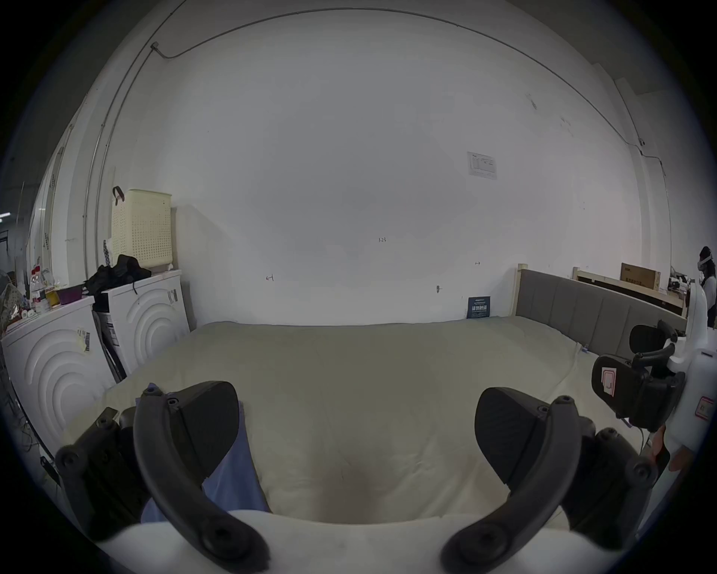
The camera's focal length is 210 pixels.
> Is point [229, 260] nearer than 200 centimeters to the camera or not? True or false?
True.
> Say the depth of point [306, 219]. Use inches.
About 43.5 inches.
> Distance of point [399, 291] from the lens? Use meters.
About 1.209 meters.
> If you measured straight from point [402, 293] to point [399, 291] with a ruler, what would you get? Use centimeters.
About 1.8 centimeters.
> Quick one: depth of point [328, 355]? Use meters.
About 0.831 meters.
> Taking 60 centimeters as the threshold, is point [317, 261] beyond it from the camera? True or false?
True.
